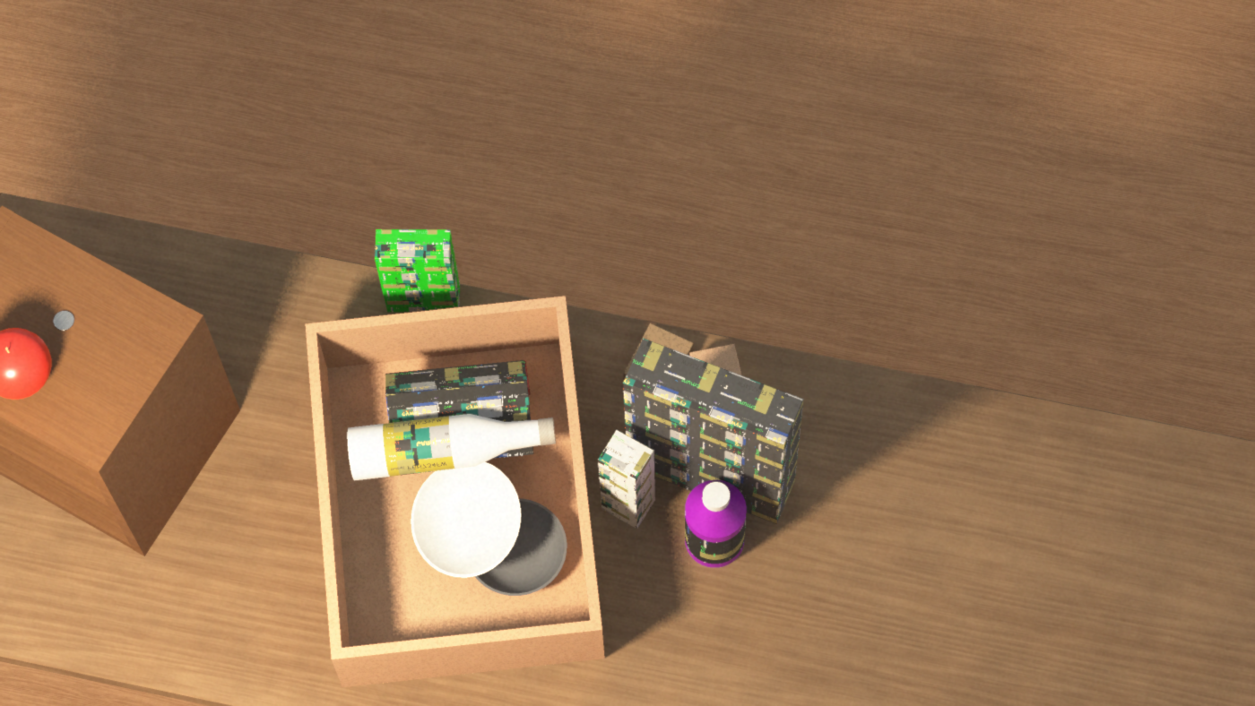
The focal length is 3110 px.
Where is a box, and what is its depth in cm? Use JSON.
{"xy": [627, 478], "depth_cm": 344.8}
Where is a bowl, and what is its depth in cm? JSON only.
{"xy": [465, 520], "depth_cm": 356.4}
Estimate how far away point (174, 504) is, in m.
3.606
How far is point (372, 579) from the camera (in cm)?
358.1
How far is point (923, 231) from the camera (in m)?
4.560
